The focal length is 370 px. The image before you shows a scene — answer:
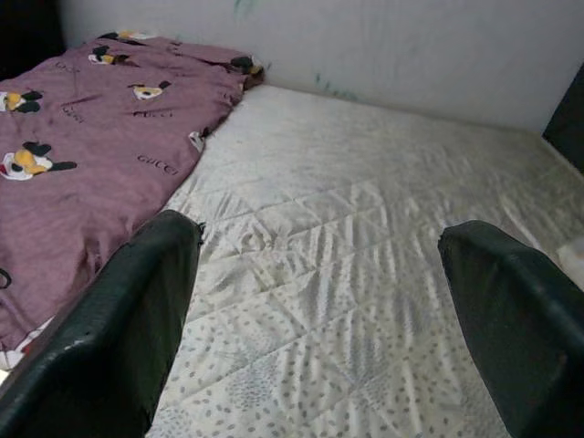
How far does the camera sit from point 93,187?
69.9 centimetres

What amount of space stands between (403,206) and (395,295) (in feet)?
0.922

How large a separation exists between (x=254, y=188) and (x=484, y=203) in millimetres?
568

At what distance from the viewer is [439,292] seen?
64.0 centimetres

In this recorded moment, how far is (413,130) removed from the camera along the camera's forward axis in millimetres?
1219

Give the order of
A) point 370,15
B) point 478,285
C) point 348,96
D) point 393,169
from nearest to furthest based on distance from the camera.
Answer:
point 478,285 < point 393,169 < point 370,15 < point 348,96

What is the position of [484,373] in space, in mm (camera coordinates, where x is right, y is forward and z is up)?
(43, 84, -36)

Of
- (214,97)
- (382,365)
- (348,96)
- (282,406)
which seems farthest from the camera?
(348,96)

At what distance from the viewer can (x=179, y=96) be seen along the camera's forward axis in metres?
1.073

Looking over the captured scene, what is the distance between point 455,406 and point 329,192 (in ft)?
1.609

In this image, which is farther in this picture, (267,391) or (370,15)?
(370,15)

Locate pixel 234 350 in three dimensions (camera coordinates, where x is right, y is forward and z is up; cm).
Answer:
(-7.8, 49.6, -18.1)

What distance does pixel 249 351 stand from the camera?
0.497 m

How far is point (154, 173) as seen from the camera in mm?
766

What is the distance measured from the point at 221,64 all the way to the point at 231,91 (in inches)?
6.55

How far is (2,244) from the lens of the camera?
0.549 meters

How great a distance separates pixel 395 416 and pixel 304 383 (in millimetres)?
118

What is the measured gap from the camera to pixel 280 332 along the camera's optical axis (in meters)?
0.529

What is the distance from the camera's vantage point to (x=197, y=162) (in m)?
0.862

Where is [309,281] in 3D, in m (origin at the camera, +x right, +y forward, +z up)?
(0.027, 0.617, -0.109)

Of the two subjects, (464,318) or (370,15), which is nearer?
(464,318)

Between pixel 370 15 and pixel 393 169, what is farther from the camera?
pixel 370 15

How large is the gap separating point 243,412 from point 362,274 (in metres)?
0.309
